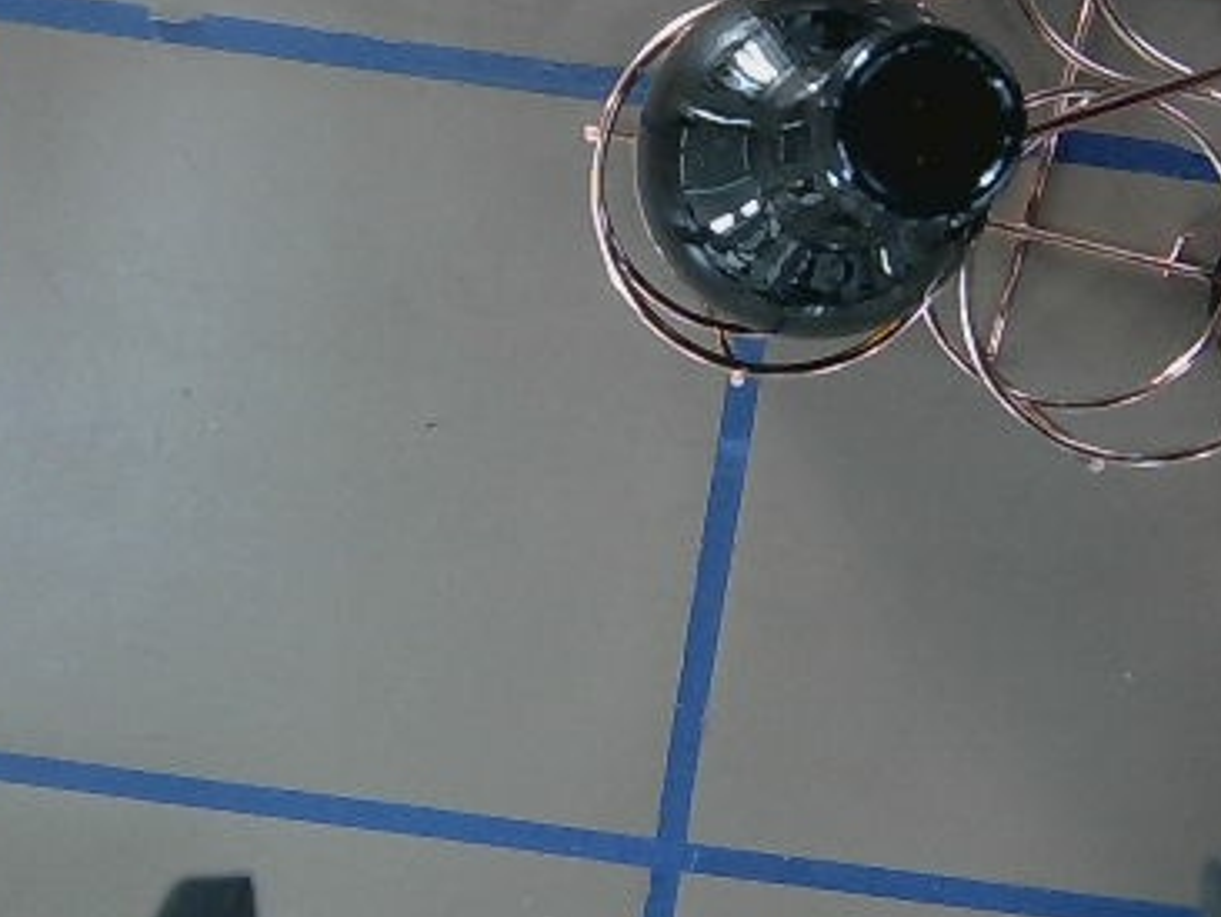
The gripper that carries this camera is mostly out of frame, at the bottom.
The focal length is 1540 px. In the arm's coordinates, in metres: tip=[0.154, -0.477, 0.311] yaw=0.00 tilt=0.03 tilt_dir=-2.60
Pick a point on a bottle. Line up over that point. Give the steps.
Bottle: at (832, 131)
Going straight down, the gripper lands at: (669, 412)
Gap right in the image ≈ 0.018 m
Gap up in the image ≈ 0.080 m
Image right, in the arm's axes = (cos(yaw), sin(yaw)) = (cos(0.00), sin(0.00)) = (1.000, 0.000)
Image up, in the arm's axes = (-sin(yaw), cos(yaw)) = (0.000, 1.000)
Move = gap right * image right + gap up * image up = 0.018 * (1.000, 0.000) + 0.080 * (0.000, 1.000) = (0.018, 0.080) m
Target = tip + move = (0.154, -0.477) + (0.018, 0.080) = (0.172, -0.397) m
Length of the move = sqrt(0.018^2 + 0.080^2) = 0.082 m
Already lined up (within 0.02 m)? 0.082 >= 0.02, so no
